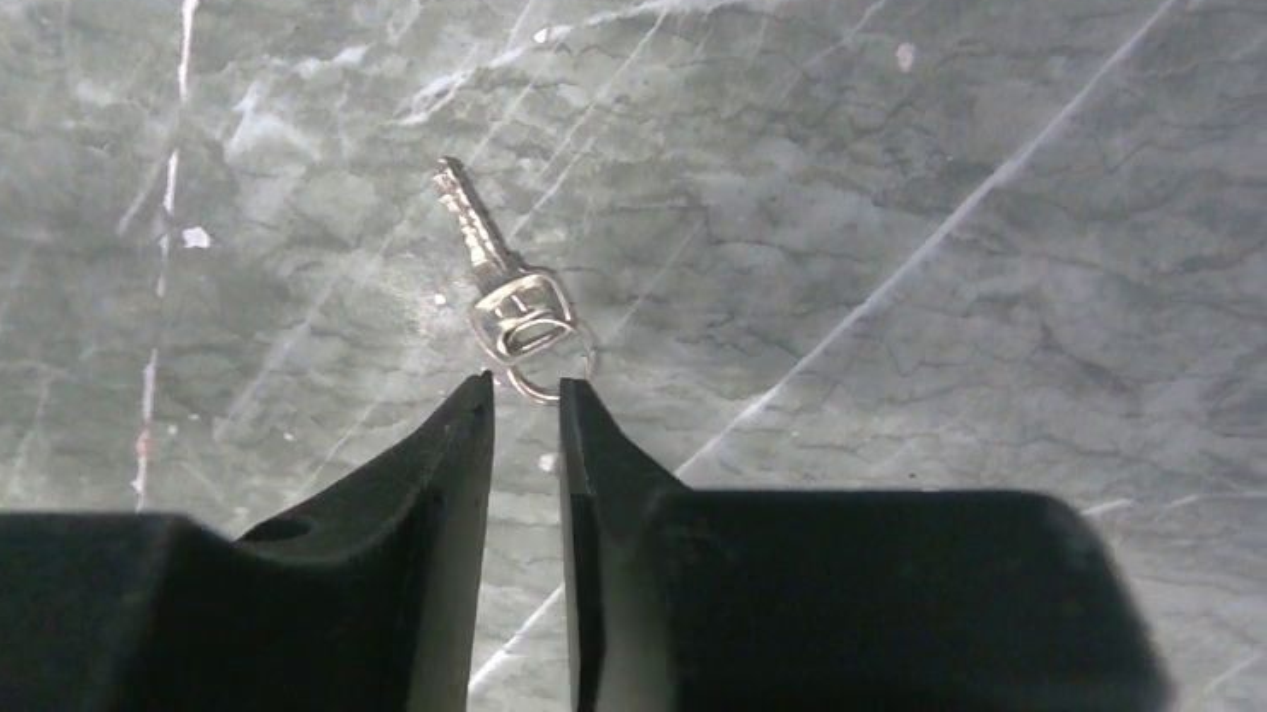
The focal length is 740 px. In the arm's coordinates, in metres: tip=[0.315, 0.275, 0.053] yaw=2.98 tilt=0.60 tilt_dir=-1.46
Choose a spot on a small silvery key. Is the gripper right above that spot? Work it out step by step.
Small silvery key: pixel (519, 318)
Where the gripper would land: (563, 325)
Gap right in the image ≈ -0.012 m
Gap up in the image ≈ 0.002 m
Image right, in the arm's axes = (cos(yaw), sin(yaw)) = (cos(2.98), sin(2.98)) = (-0.987, 0.161)
Image up, in the arm's axes = (-sin(yaw), cos(yaw)) = (-0.161, -0.987)
Move = gap right × image right + gap up × image up = -0.012 × (-0.987, 0.161) + 0.002 × (-0.161, -0.987) = (0.012, -0.004) m
Goal = tip + move = (0.315, 0.275) + (0.012, -0.004) = (0.327, 0.271) m
Distance to move = √(0.012² + (-0.004)²) = 0.013 m
Lined up (within 0.02 m)? 0.013 < 0.02, so yes
